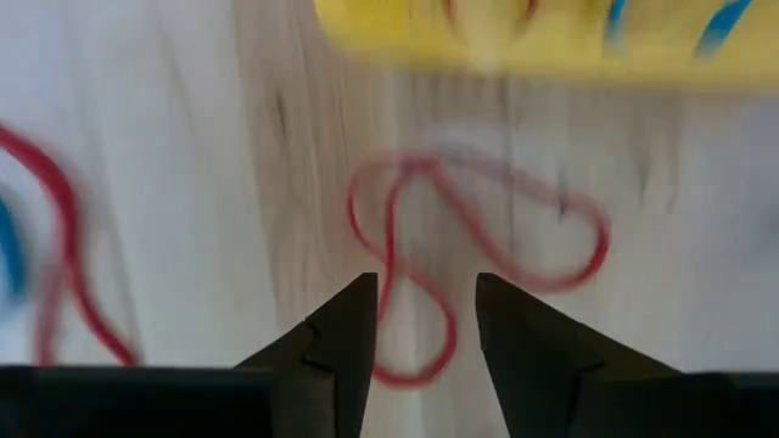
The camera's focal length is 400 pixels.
Estimate the distance from the fingertips to the yellow bin @ (701, 43). Report lengths in centimetres. Answer in JSON.
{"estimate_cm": 10.6}
